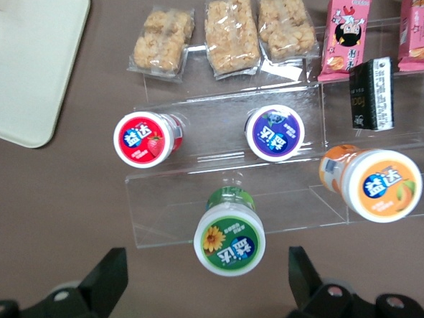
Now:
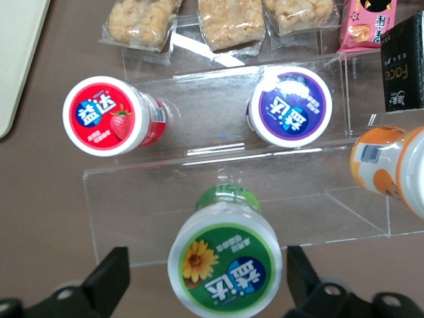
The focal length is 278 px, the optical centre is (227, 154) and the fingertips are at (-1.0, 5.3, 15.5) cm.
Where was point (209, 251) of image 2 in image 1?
[220, 233]
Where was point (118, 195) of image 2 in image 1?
[151, 194]
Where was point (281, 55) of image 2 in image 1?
[273, 77]
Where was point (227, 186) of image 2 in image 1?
[230, 188]
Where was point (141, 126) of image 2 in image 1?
[169, 146]
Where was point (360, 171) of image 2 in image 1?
[325, 178]
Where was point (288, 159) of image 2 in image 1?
[274, 168]
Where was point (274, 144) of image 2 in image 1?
[263, 159]
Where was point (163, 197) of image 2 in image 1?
[183, 195]
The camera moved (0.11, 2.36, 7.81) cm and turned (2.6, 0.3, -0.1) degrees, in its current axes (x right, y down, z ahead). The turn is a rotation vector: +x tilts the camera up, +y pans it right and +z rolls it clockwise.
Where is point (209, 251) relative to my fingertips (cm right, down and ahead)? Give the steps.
Match in image 1: (220, 233)
Lens distortion: small
Without the rotation = (220, 233) rotated by (-2.6, -0.3, 0.1) degrees = (218, 247)
Parallax in x = 218 - 209 = 9 px, too small to triangulate
Estimated depth ≈ 12.8 cm
Right of the camera = (x - centre x) * depth / focal length = (209 - 227) * 12.8 / 278 = -0.8 cm
Down from the camera = (y - centre y) * depth / focal length = (251 - 154) * 12.8 / 278 = 4.5 cm
Offset = (right, down, depth) - fingertips = (-0.8, 4.5, 12.8) - (-1.0, 5.3, 15.5) = (0.2, -0.8, -2.7) cm
Between the fingers? maybe
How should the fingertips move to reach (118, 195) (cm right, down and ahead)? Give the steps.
Match in image 1: (151, 194)
Lens distortion: small
Without the rotation = (151, 194) rotated by (-2.6, -0.3, 0.1) degrees = (149, 207)
Parallax in x = 149 - 118 = 31 px
Pixels from centre = 149 - 227 = -78 px
Depth = (focal length * move right - pixels from centre * move ahead) / parallax = (278 * 0.11 - (-78) * 7.81) / 31 = (30.58 - (-609.18)) / 31 = 639.76 / 31 = 20.6 cm
Right of the camera = (x - centre x) * depth / focal length = (118 - 227) * 20.6 / 278 = -8.1 cm
Down from the camera = (y - centre y) * depth / focal length = (195 - 154) * 20.6 / 278 = 3.0 cm
Offset = (right, down, depth) - fingertips = (-8.1, 3.0, 20.6) - (-1.0, 5.3, 15.5) = (-7.1, -2.3, 5.1) cm
Between the fingers? no
